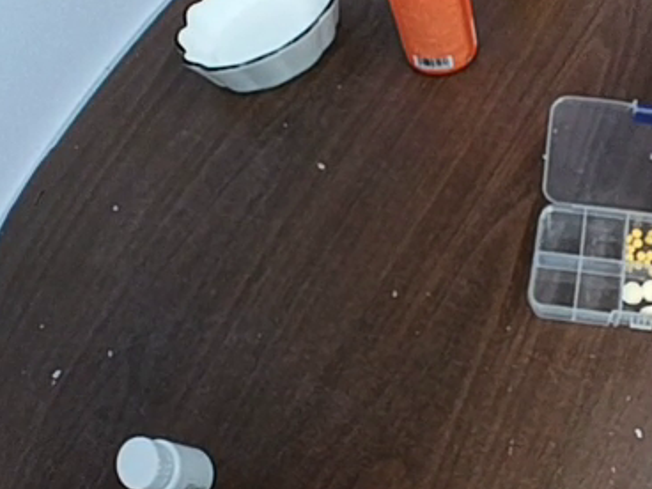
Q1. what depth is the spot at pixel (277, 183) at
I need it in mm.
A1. 423 millimetres

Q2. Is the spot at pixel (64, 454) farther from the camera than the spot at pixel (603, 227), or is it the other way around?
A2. the spot at pixel (64, 454)

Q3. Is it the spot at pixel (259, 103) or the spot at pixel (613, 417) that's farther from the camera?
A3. the spot at pixel (259, 103)

